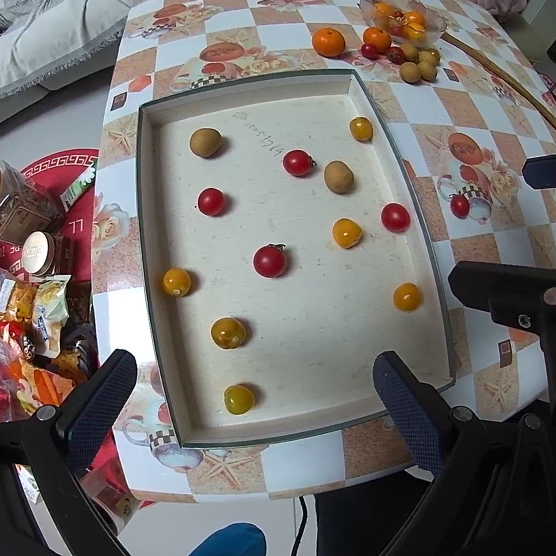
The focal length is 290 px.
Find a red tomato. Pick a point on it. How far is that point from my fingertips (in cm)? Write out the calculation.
Where the fingertips would meet: pixel (253, 344), depth ~ 13.1 cm
Red tomato: pixel (270, 261), depth ~ 20.0 cm
Forward = object depth - fingertip depth = 20.0 - 13.1 = 6.9 cm
Right of the fingertips ~ 1.1 cm
Down from the fingertips ~ -4.1 cm
Total distance = sqrt(forward**2 + right**2 + down**2) = sqrt(6.9**2 + 1.1**2 + (-4.1)**2) = 8.1 cm
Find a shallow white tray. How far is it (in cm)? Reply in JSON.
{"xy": [417, 212], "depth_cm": 19.0}
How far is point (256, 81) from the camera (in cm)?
22.1
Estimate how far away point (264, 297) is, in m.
0.215
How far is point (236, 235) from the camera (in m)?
0.225
